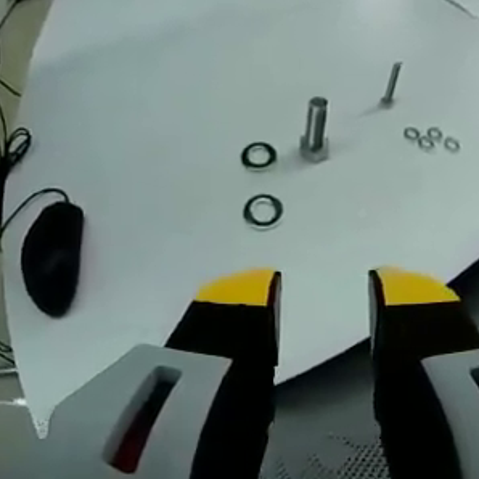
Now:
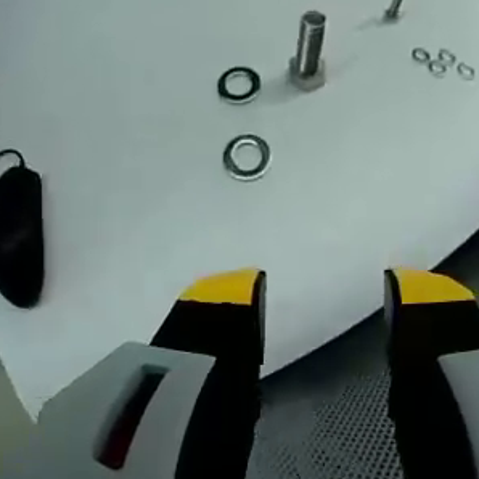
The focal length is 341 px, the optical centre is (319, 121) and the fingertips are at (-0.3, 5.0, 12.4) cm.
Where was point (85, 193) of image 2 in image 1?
[123, 229]
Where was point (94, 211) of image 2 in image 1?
[129, 244]
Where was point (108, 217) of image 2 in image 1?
[141, 250]
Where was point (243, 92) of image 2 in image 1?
[262, 162]
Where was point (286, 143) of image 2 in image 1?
[297, 203]
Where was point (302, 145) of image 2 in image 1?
[311, 205]
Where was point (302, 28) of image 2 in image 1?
[310, 111]
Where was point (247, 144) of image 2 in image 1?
[263, 202]
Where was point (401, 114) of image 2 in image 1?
[393, 181]
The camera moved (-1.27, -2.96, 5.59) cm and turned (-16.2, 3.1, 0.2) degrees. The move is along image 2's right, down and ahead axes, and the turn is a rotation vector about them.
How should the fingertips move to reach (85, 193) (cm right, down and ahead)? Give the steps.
Match in image 1: (123, 229)
Lens distortion: too large to triangulate
Depth ≈ 21.1 cm
Right of the camera ≈ -17.9 cm
Down from the camera ≈ 5.6 cm
Offset = (right, down, depth) − fingertips = (-17.9, 5.6, 21.1) − (-0.3, 5.0, 12.4) = (-17.6, 0.6, 8.7) cm
Between the fingers? no
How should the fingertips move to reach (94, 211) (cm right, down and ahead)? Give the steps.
Match in image 1: (129, 244)
Lens distortion: too large to triangulate
Depth ≈ 20.6 cm
Right of the camera ≈ -16.8 cm
Down from the camera ≈ 6.7 cm
Offset = (right, down, depth) − fingertips = (-16.8, 6.7, 20.6) − (-0.3, 5.0, 12.4) = (-16.5, 1.7, 8.2) cm
Between the fingers? no
